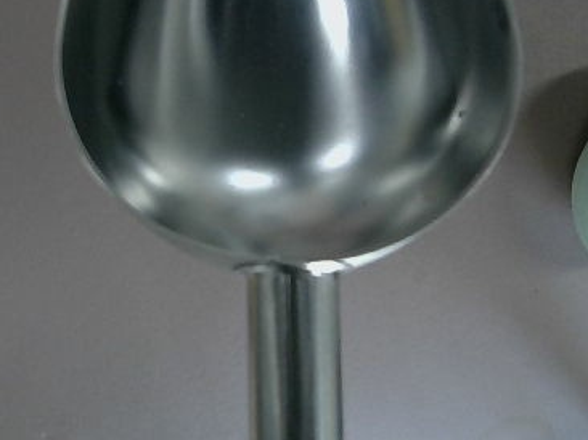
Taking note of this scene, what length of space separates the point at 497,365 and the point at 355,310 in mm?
117

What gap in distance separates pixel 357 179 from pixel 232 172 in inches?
0.72

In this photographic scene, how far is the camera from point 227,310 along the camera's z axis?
0.468 meters

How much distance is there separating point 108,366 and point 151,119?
379 mm

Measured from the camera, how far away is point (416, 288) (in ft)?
1.628

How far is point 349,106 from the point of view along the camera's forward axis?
10.6 cm

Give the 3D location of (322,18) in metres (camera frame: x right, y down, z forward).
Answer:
(0.004, -0.028, 0.104)

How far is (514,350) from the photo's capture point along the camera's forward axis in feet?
1.743

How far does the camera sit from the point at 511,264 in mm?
507

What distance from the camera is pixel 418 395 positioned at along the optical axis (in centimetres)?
52.5

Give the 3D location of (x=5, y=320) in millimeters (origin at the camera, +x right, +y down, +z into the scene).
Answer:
(-173, 60, 434)

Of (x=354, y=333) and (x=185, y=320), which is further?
(x=354, y=333)

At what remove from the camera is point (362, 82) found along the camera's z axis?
10.7 cm

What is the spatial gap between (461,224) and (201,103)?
1.313 feet

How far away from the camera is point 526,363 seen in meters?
0.537

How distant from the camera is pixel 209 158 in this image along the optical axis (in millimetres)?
108

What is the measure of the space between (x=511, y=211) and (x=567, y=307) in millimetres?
89

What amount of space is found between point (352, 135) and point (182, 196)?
2.7cm

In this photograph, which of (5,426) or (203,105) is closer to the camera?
(203,105)

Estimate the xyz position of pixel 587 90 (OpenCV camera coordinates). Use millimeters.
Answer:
(181, -80, 478)

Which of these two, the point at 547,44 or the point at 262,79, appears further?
the point at 547,44

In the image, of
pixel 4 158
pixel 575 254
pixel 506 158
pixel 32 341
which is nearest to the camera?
pixel 4 158

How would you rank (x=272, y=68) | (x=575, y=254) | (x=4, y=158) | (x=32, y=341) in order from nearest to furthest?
(x=272, y=68) → (x=4, y=158) → (x=32, y=341) → (x=575, y=254)
